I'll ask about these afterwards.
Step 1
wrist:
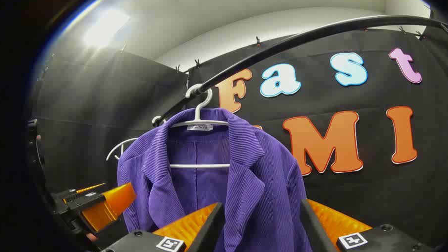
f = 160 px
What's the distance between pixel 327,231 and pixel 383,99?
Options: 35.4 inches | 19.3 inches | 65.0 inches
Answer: 35.4 inches
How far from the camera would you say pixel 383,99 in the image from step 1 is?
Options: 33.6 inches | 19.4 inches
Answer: 19.4 inches
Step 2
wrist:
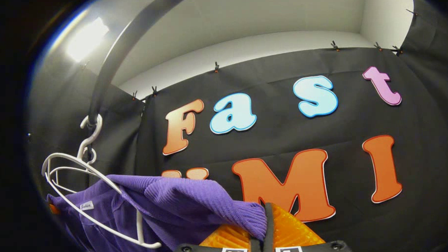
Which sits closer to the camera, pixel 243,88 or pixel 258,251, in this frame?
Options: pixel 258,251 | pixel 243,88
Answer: pixel 258,251
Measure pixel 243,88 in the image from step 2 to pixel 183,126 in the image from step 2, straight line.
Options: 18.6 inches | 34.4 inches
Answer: 18.6 inches
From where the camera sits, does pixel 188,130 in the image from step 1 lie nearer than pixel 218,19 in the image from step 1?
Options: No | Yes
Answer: Yes
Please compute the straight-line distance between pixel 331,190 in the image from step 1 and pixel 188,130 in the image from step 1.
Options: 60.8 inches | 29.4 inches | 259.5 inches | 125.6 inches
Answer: 29.4 inches
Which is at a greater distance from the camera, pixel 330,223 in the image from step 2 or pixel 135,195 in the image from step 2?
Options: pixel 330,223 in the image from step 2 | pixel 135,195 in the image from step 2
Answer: pixel 330,223 in the image from step 2
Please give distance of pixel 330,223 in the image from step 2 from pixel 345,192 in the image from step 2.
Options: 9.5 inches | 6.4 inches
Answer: 6.4 inches
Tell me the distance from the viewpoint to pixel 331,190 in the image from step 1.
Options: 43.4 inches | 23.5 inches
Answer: 23.5 inches
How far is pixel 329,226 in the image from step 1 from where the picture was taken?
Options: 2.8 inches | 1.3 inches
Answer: 2.8 inches
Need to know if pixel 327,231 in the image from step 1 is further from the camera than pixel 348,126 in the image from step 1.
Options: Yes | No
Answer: No
